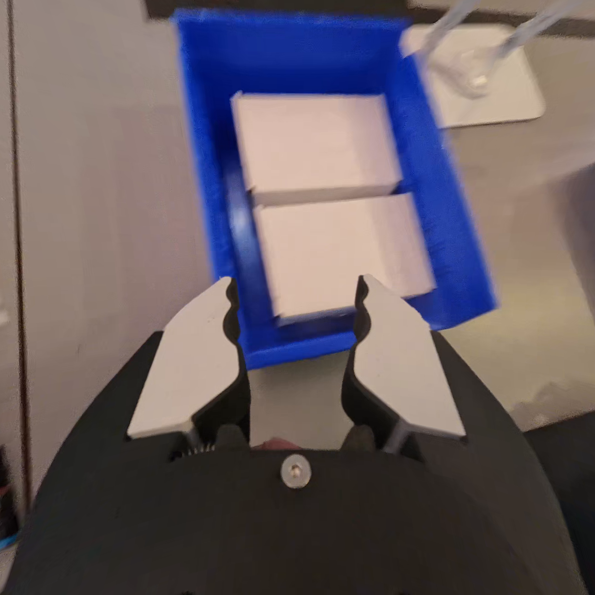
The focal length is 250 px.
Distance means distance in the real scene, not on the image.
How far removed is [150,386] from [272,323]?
0.200m

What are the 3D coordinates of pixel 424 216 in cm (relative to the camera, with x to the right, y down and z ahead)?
(12.6, -8.1, 24.9)

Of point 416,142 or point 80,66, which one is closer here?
point 416,142

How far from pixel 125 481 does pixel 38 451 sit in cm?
27.5

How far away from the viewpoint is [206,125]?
0.810 feet

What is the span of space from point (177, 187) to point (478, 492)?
33.0 centimetres

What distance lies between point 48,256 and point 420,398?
34.2cm

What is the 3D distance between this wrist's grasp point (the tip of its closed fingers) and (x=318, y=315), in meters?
0.102

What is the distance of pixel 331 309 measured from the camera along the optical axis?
227mm

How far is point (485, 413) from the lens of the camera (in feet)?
0.207

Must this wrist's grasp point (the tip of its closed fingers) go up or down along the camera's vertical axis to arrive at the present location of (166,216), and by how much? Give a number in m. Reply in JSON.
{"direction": "up", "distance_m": 0.078}

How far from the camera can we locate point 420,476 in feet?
0.158

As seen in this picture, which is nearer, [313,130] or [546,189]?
[313,130]

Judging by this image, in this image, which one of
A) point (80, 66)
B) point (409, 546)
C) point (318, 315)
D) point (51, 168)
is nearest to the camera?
point (409, 546)

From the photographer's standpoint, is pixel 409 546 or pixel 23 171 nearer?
pixel 409 546

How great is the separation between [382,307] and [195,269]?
0.734 ft

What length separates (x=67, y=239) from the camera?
254mm

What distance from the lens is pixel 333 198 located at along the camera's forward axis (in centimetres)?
26.4

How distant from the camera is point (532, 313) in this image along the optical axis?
12.69 inches

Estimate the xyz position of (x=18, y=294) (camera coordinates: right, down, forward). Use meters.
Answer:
(-0.274, -0.003, 0.245)

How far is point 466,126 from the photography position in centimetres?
36.0

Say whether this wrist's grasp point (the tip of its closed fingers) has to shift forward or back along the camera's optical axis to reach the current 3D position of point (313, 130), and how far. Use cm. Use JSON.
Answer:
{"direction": "forward", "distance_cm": 11.3}

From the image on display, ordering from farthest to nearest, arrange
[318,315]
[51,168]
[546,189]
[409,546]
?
[546,189] → [51,168] → [318,315] → [409,546]

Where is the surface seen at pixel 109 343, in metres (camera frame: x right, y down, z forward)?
(-0.183, 0.045, 0.244)

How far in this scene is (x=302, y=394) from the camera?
0.263 metres

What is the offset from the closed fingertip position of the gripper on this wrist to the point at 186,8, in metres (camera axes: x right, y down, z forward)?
(-0.144, -0.364, 0.180)

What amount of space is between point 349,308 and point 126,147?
30.3 cm
